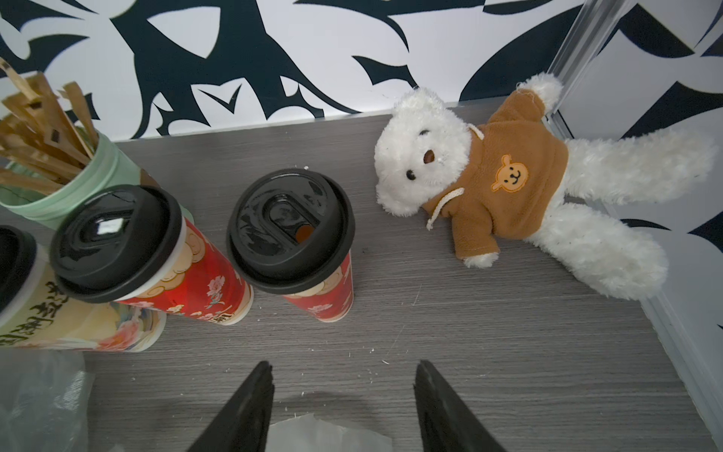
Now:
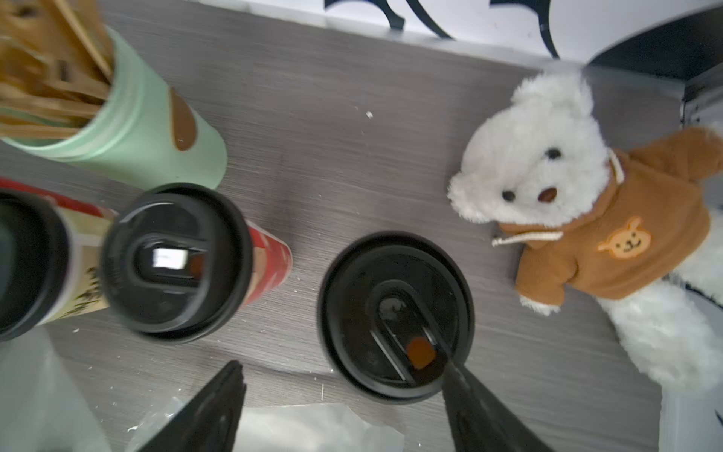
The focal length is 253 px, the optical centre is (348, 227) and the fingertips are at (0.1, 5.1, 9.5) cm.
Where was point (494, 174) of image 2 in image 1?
[395, 163]
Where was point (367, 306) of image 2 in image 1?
[259, 211]
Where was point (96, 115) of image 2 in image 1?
[76, 174]
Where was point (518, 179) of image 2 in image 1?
[409, 157]
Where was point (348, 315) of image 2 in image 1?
[245, 221]
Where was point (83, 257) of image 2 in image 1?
[44, 271]
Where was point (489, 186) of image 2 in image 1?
[396, 174]
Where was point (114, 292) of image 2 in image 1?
[60, 261]
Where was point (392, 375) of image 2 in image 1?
[279, 251]
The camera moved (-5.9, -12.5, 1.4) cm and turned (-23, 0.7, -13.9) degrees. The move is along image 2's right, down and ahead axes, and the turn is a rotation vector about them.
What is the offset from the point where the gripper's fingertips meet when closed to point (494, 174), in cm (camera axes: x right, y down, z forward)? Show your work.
Same point in image 1: (395, 163)
Lens distortion: small
With the camera's turn undone = (395, 163) rotated by (23, -0.7, 13.9) degrees = (432, 54)
Disparity in y = 54 - 174 = -120 px
Pixels from centre = 54 - 227 = -173 px
Depth = (focal length × move down - pixels from centre × move ahead) / disparity = (253 × (-12.5) - (-173) × 1.4) / (-120) = (-3162.5 - (-242.2)) / (-120) = -2920.3 / (-120) = 24.3 cm
Right of the camera ≈ 14.1 cm
Down from the camera ≈ -4.8 cm
From the fingertips = (right, down, depth) - fingertips = (14.1, -4.8, 24.3) - (0.1, 5.1, 9.5) = (14.0, -9.9, 14.8) cm
Would closing now pinch that exact spot? no
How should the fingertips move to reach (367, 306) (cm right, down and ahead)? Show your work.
Same point in image 1: (259, 211)
Lens distortion: small
With the camera's turn undone = (259, 211) rotated by (23, -0.7, 13.9) degrees = (264, 75)
Disparity in y = 75 - 306 = -231 px
Pixels from centre = 75 - 227 = -152 px
Depth = (focal length × move down - pixels from centre × move ahead) / disparity = (253 × (-12.5) - (-152) × 1.4) / (-231) = (-3162.5 - (-212.8)) / (-231) = -2949.7 / (-231) = 12.8 cm
Right of the camera ≈ 1.0 cm
Down from the camera ≈ 3.7 cm
From the fingertips = (right, down, depth) - fingertips = (1.0, 3.7, 12.8) - (0.1, 5.1, 9.5) = (0.9, -1.4, 3.3) cm
Would closing now pinch that exact spot? no
